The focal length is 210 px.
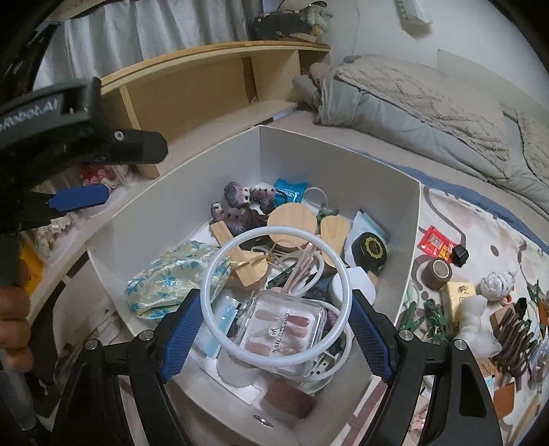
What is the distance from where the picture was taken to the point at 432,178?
1.189 feet

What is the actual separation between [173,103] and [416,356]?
0.82m

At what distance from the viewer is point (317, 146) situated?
0.922 feet

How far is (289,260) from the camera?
264 mm

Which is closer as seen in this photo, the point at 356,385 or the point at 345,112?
the point at 356,385

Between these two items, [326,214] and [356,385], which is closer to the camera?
[356,385]

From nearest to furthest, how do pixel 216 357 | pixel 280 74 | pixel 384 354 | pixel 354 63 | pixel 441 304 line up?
pixel 384 354 < pixel 216 357 < pixel 441 304 < pixel 354 63 < pixel 280 74

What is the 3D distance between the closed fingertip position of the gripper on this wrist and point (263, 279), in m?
0.10

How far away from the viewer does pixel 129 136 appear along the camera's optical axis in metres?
0.07

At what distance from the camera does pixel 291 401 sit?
0.462 ft

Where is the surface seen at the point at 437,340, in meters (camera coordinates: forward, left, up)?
(0.166, -0.182, -0.118)

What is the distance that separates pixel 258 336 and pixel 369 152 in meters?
0.52

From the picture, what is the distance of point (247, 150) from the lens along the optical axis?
0.32 metres

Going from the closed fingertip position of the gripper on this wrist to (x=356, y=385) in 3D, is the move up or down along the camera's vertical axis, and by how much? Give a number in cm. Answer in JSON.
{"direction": "down", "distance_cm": 5.7}

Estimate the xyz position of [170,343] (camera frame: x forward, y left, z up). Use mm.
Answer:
(66, 41, -41)

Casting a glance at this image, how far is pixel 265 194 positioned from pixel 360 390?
28.9 cm

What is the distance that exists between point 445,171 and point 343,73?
1.454 feet

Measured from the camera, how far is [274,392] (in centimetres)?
15.1

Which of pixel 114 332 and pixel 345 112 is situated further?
pixel 345 112

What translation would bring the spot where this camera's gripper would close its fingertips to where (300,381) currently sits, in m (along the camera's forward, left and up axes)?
(0.021, -0.020, -0.088)

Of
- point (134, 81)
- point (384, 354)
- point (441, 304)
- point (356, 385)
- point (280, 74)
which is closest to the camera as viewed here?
point (384, 354)

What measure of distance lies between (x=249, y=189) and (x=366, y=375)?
0.893 ft

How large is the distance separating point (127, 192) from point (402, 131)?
776mm

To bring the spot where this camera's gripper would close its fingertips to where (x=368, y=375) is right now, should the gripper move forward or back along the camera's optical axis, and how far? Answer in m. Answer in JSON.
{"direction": "back", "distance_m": 0.032}

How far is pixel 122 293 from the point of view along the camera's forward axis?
0.535 ft

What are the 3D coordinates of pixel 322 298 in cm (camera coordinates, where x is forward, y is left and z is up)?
(20.3, -4.7, -6.2)

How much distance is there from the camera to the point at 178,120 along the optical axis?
615mm
